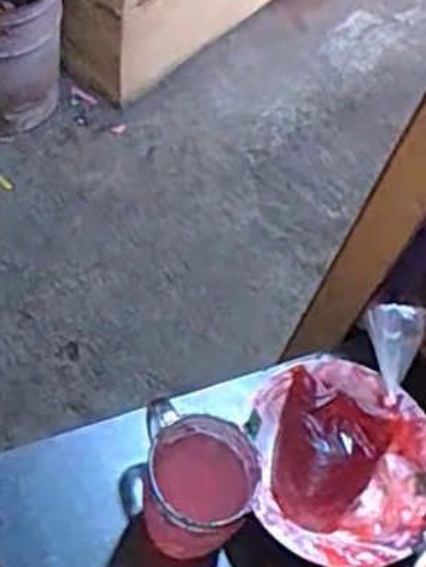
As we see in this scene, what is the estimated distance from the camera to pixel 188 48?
195.0 cm

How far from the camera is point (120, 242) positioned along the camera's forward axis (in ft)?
5.624

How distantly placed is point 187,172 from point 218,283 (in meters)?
0.282

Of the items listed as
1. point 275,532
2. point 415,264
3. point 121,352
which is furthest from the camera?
point 121,352

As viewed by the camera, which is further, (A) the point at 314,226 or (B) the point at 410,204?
(A) the point at 314,226

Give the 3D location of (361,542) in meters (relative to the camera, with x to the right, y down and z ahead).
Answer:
(0.107, 0.190, 0.652)

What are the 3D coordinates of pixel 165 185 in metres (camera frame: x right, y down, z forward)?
(-0.106, -0.217, 1.805)

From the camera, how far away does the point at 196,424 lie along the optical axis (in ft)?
1.955

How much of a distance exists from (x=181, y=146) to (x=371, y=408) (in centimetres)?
125.1

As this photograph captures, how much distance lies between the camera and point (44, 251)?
5.523 feet

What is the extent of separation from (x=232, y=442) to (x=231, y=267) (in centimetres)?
113.6

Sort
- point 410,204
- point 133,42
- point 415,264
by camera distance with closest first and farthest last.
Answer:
1. point 410,204
2. point 415,264
3. point 133,42

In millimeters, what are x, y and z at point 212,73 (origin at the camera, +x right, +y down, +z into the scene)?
(-2, -509, 1966)

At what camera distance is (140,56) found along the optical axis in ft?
6.009

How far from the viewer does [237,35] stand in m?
2.077

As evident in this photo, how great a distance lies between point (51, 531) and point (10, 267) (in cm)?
106.7

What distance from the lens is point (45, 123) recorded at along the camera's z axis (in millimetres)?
1829

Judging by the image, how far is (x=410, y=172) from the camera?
2.211 ft

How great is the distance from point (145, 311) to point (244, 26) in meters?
0.879

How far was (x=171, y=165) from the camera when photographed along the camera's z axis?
182.6 cm

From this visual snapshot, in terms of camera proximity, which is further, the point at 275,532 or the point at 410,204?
the point at 410,204

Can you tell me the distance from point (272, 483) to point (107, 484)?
13.0 cm
